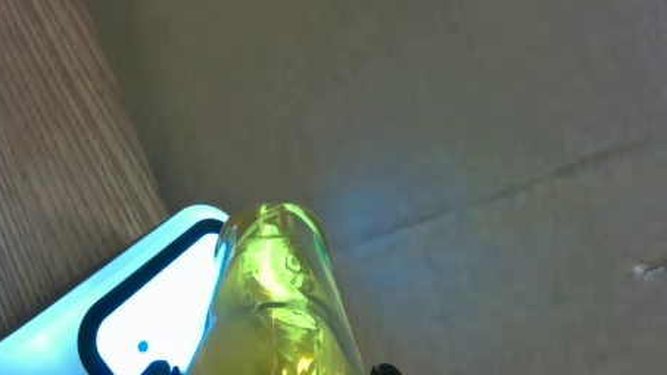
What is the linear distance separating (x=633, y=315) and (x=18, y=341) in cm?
20.9

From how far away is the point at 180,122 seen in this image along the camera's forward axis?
28.6 cm

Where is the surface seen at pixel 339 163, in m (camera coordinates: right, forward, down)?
(0.002, 0.238, -0.011)

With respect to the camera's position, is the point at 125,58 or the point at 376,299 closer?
the point at 376,299

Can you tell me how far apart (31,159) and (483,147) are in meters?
0.211

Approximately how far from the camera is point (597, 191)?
186 mm

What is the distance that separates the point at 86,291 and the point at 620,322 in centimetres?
19.1

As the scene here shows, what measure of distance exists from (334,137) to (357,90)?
0.082ft

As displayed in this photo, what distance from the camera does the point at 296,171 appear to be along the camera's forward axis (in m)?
0.251

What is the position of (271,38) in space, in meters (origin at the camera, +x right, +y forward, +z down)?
(-0.033, 0.252, -0.078)

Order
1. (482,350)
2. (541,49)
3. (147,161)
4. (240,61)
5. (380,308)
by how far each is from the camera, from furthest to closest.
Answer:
(147,161)
(240,61)
(380,308)
(482,350)
(541,49)

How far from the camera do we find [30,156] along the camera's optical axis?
222 mm

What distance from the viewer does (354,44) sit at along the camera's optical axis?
23.0 centimetres

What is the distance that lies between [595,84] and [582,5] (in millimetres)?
29

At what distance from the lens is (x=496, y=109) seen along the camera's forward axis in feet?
0.658

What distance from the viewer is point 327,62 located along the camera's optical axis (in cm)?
23.7

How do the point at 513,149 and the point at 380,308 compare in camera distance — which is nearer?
the point at 513,149

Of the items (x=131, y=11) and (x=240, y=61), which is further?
(x=131, y=11)

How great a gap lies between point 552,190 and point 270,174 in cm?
13.6

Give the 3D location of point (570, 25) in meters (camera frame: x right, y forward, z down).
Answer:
(0.085, 0.185, -0.059)

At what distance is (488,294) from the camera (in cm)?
20.9

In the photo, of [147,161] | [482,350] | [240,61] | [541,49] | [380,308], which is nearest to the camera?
[541,49]

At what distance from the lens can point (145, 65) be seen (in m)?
0.294
